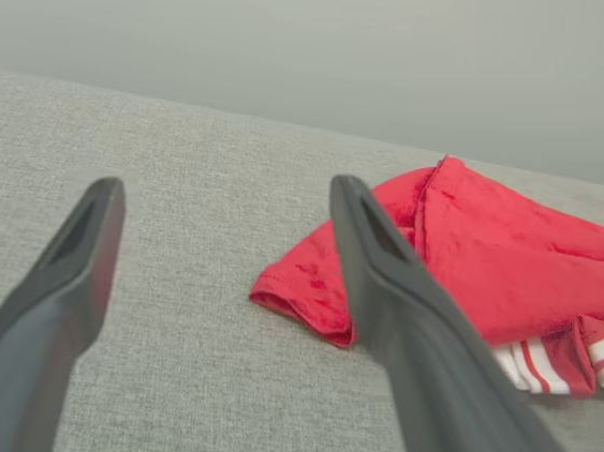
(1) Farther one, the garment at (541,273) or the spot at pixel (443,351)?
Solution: Between the garment at (541,273) and the spot at pixel (443,351), the more distant from the lens is the garment at (541,273).
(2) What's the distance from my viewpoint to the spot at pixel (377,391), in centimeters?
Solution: The distance between the lens and the spot at pixel (377,391) is 25.8 centimeters.
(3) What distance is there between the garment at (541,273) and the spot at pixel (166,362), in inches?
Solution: The straight-line distance between the garment at (541,273) and the spot at pixel (166,362) is 8.2 inches.
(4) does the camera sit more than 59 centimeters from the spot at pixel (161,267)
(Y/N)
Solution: N
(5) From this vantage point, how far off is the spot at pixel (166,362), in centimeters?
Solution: The camera is separated from the spot at pixel (166,362) by 23.4 centimeters.
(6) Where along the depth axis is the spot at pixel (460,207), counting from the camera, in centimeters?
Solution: In camera coordinates, the spot at pixel (460,207) has a depth of 36.7 centimeters.
